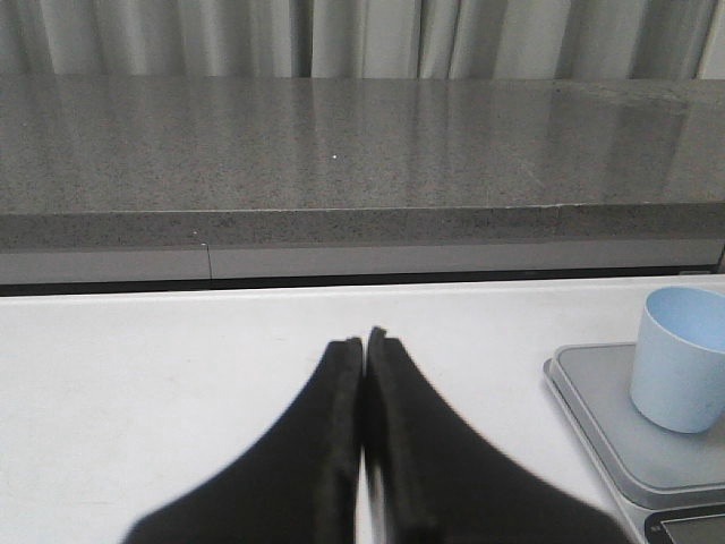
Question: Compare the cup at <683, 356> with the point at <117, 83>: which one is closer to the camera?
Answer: cup at <683, 356>

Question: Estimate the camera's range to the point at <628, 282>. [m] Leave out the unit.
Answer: 0.641

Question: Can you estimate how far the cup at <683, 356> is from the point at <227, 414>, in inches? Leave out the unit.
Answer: 13.1

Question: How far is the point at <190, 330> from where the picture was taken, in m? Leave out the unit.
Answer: 0.542

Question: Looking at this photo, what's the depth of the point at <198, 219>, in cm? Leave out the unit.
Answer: 56.1

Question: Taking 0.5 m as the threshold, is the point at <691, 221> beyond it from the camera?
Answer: yep

